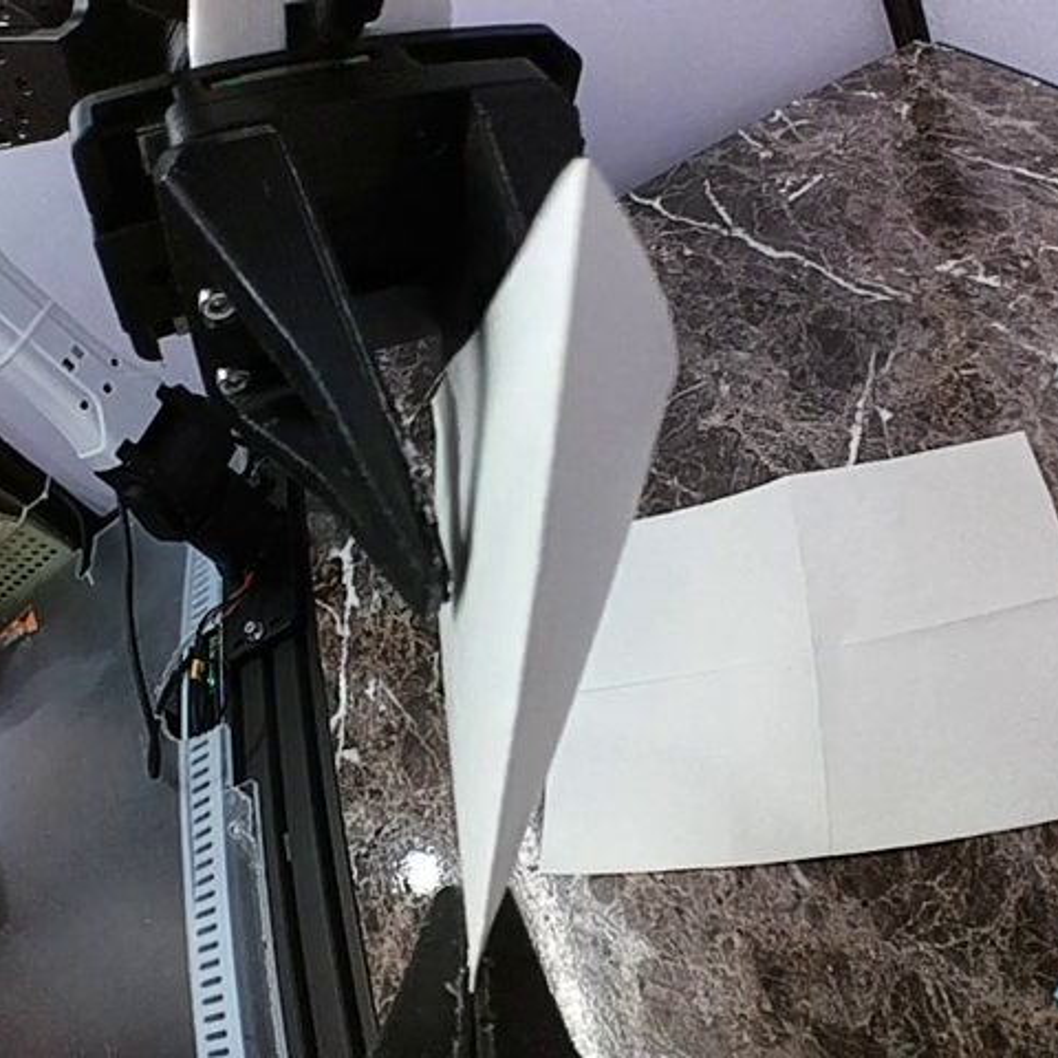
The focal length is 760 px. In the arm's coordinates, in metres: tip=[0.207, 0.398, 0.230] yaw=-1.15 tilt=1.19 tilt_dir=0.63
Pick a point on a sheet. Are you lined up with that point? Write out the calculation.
Sheet: pixel (847, 660)
Going straight down, the gripper lands at: (744, 986)
Gap right in the image ~ 0.068 m
Gap up in the image ~ 0.126 m
Image right, in the arm's axes = (cos(yaw), sin(yaw)) = (cos(-1.15), sin(-1.15)) = (0.408, -0.913)
Image up, in the arm's axes = (-sin(yaw), cos(yaw)) = (0.913, 0.408)
Move = gap right * image right + gap up * image up = 0.068 * (0.408, -0.913) + 0.126 * (0.913, 0.408) = (0.143, -0.011) m
New position = tip + move = (0.207, 0.398) + (0.143, -0.011) = (0.350, 0.387) m
Distance to move = sqrt(0.143**2 + (-0.011)**2) = 0.143 m
Lined up (within 0.02 m)? 0.143 >= 0.02, so no
